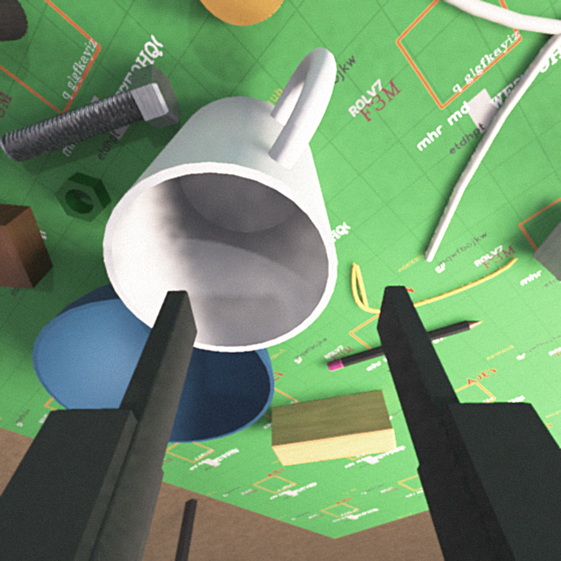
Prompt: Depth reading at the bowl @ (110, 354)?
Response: Approx. 11.6 inches.

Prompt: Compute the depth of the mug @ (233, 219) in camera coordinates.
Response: Approx. 9.3 inches.

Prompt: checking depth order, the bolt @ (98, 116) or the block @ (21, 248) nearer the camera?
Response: The bolt.

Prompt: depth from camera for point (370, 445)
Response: Approx. 13.6 inches.

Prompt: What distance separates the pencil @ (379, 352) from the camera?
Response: Approx. 12.5 inches.

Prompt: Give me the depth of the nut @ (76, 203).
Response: Approx. 8.8 inches.

